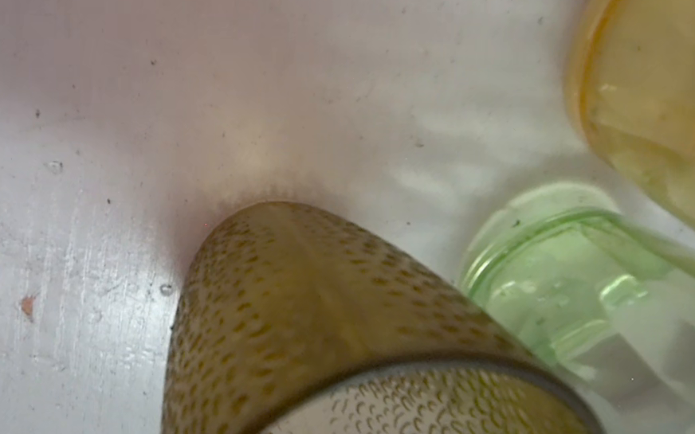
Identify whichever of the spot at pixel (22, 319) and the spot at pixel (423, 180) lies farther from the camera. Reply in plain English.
Of the spot at pixel (22, 319) and the spot at pixel (423, 180), the one with the larger depth is the spot at pixel (423, 180).
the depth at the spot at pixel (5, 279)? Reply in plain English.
In this image, the depth of the spot at pixel (5, 279) is roughly 125 mm.
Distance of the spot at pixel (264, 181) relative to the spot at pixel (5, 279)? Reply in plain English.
The vector from the spot at pixel (5, 279) to the spot at pixel (264, 181) has a length of 75 mm.
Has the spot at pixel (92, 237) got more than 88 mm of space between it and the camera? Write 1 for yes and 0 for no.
1
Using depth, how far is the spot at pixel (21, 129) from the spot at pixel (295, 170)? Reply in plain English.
From the spot at pixel (21, 129) to the spot at pixel (295, 170) it is 71 mm.
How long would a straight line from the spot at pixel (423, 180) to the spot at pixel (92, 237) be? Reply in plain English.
Going straight from the spot at pixel (423, 180) to the spot at pixel (92, 237) covers 92 mm.
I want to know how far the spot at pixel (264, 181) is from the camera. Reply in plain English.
The spot at pixel (264, 181) lies at roughly 143 mm from the camera.
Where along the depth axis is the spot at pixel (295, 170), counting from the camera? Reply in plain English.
Relative to the camera, the spot at pixel (295, 170) sits at a depth of 145 mm.
